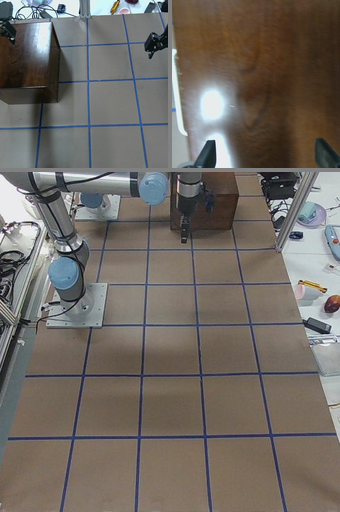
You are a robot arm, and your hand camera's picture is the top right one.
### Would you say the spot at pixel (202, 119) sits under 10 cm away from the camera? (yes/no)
no

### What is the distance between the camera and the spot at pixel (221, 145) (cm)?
That's 25.7 cm.

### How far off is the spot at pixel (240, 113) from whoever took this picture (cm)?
25.4 cm or so.

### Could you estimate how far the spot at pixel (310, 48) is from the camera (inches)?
The camera is 9.9 in from the spot at pixel (310, 48).

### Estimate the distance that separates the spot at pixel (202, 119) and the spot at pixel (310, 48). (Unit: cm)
Straight line: 20.2 cm.

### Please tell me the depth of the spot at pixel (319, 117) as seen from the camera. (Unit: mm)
Maybe 260 mm.

